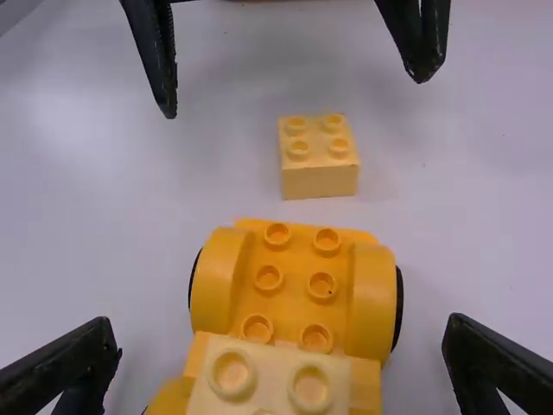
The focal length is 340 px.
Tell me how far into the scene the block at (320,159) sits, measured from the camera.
140 millimeters.

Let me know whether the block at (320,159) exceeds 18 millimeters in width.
Yep.

